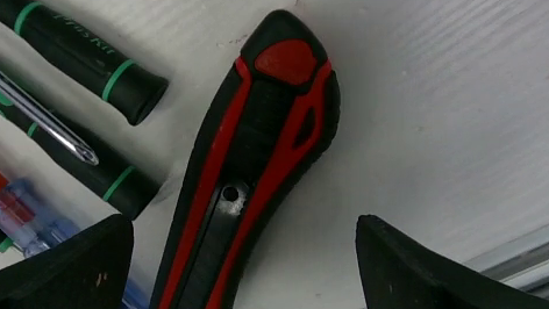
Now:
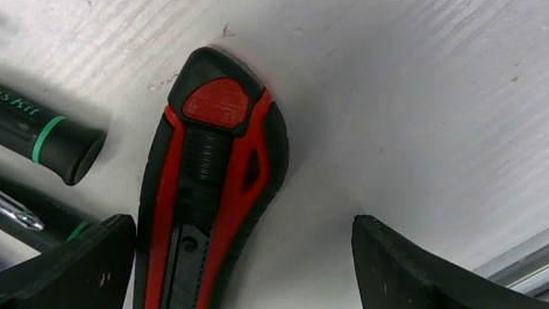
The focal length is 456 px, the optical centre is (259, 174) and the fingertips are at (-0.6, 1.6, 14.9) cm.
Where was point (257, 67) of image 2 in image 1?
[322, 37]
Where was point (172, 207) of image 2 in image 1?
[225, 154]
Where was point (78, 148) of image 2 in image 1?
[146, 90]
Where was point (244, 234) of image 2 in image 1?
[286, 188]
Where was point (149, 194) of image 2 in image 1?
[205, 140]
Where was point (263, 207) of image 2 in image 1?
[308, 164]
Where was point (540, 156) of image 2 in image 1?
out of view
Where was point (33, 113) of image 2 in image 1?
[109, 52]
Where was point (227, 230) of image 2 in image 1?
[271, 182]
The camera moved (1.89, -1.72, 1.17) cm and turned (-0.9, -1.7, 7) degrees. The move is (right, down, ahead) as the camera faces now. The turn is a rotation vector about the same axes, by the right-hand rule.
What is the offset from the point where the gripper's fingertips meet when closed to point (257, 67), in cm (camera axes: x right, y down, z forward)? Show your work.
Same point in image 1: (322, 37)
Lens distortion: small
Corrected for the turn = (322, 37) rotated by (0.9, 1.7, -7) degrees = (318, 21)
Shift in x = 318 - 257 = 61 px
Pixels from centre = 318 - 259 = 59 px
Depth = (focal length * move right - pixels from centre * move ahead) / shift = (456 * 1.89 - 59 * 1.17) / 61 = (861.84 - 69.03) / 61 = 792.81 / 61 = 13.0 cm
Right of the camera = (x - centre x) * depth / focal length = (257 - 259) * 13.0 / 456 = -0.1 cm
Down from the camera = (y - centre y) * depth / focal length = (67 - 174) * 13.0 / 456 = -3.1 cm
From the fingertips = (right, down, depth) - fingertips = (-0.1, -3.1, 13.0) - (-0.6, 1.6, 14.9) = (0.5, -4.7, -1.9) cm
If I closed now, would that point be between the fingertips? no
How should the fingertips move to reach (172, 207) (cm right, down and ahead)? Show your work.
Same point in image 1: (225, 154)
Lens distortion: small
Corrected for the turn = (225, 154) rotated by (0.9, 1.7, -7) degrees = (236, 150)
Shift in x = 236 - 172 = 64 px
Pixels from centre = 236 - 259 = -23 px
Depth = (focal length * move right - pixels from centre * move ahead) / shift = (456 * 1.89 - (-23) * 1.17) / 64 = (861.84 - (-26.91)) / 64 = 888.75 / 64 = 13.9 cm
Right of the camera = (x - centre x) * depth / focal length = (172 - 259) * 13.9 / 456 = -2.7 cm
Down from the camera = (y - centre y) * depth / focal length = (207 - 174) * 13.9 / 456 = 1.0 cm
From the fingertips = (right, down, depth) - fingertips = (-2.7, 1.0, 13.9) - (-0.6, 1.6, 14.9) = (-2.1, -0.6, -1.0) cm
If I closed now, would that point be between the fingertips? maybe
